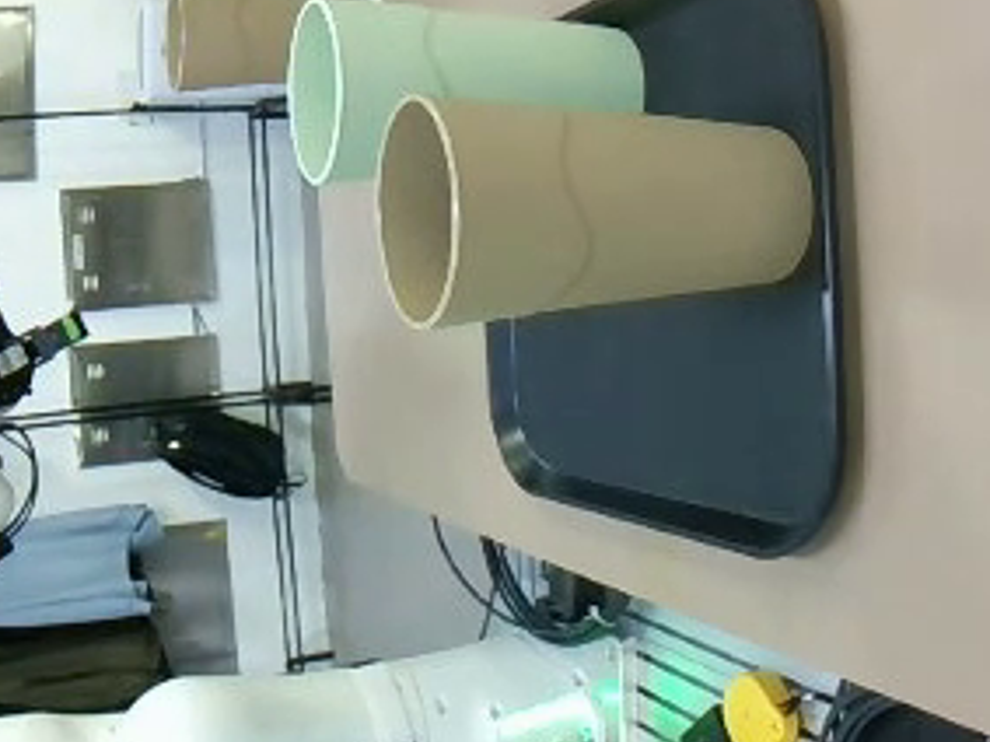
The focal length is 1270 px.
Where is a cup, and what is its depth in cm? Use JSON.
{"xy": [515, 204], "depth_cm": 42.5}
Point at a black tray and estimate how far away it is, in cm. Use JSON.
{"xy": [687, 414], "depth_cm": 60.1}
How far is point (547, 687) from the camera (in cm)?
101.1
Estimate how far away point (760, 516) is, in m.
0.553
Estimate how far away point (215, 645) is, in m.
4.366
